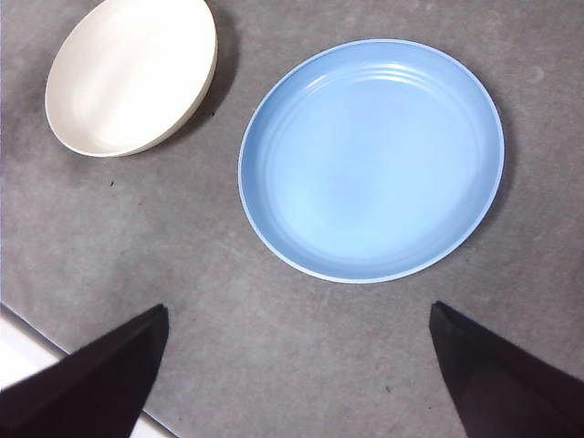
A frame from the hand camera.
**Question:** Teleop check — nudging the hand 30 cm forward, would it still be short of the blue plate at <371, 160>? Format: JSON
**Answer:** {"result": false}

**Question:** Along the approach direction, how far must the gripper still advance to reach the white plate at <132, 75>, in cm? Format: JSON
**Answer:** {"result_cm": 35.5}

**Question:** The gripper should point straight at the white plate at <132, 75>. How far must it move in each in-plane direction, in cm? Format: JSON Use signs: + is right and down.
**Answer:** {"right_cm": -17.5, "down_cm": -5.5}

**Question:** Horizontally speaking, is the blue plate at <371, 160> right of the tool tip? Format: JSON
**Answer:** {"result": true}

